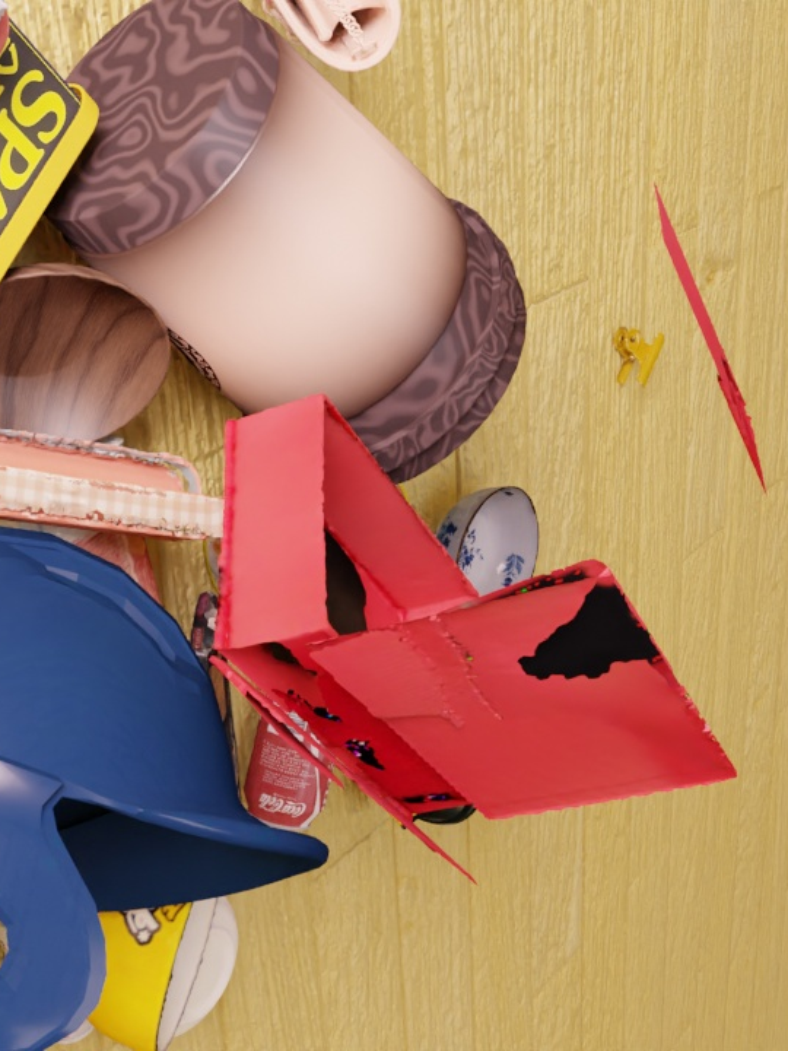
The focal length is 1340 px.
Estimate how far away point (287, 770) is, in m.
0.834
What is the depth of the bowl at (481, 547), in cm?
99.1
